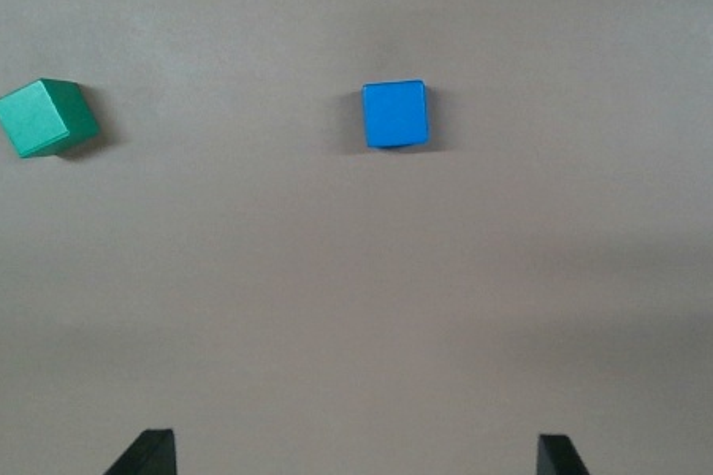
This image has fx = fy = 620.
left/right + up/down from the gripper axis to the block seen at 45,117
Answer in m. 0.270 metres left, 0.106 metres up
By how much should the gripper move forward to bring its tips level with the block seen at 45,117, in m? 0.335 metres
